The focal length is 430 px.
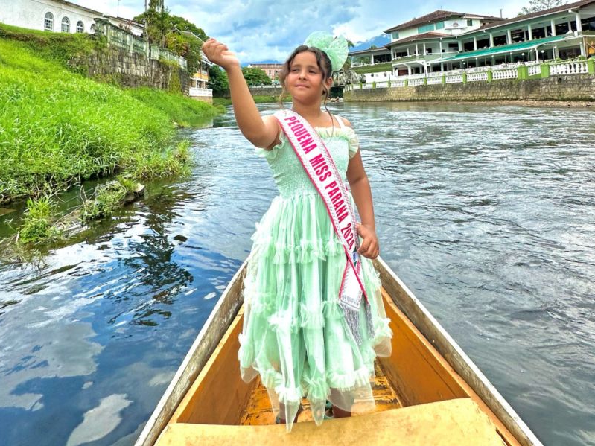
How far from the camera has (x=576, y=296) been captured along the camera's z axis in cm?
421

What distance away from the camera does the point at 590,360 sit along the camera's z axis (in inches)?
129

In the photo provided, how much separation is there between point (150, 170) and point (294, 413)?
9001 mm

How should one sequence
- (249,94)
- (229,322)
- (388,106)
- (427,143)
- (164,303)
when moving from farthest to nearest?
(388,106) → (427,143) → (164,303) → (229,322) → (249,94)

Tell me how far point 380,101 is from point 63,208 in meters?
41.7

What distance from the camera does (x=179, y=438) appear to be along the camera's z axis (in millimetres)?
1788

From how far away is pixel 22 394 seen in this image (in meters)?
3.17

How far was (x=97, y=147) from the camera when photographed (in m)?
9.68

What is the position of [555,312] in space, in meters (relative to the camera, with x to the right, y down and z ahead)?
(2.42, 0.84, 3.99)

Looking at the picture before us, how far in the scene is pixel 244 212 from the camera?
785 centimetres

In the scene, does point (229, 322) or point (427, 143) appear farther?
point (427, 143)

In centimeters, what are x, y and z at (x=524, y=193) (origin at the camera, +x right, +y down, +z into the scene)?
(419, -55, 788)

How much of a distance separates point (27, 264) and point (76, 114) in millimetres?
6208

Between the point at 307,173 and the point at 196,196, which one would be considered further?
the point at 196,196

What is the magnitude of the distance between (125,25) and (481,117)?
126ft

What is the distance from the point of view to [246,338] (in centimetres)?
185

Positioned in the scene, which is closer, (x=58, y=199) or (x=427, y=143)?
(x=58, y=199)

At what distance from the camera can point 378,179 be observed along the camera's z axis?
10.1m

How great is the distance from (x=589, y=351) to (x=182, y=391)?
3.16m

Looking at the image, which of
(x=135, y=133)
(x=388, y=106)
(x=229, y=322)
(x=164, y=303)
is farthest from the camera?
(x=388, y=106)

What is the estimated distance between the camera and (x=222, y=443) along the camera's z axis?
177 centimetres

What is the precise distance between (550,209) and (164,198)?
686 centimetres

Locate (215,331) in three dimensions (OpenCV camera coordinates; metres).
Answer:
(-0.52, 0.69, 2.76)
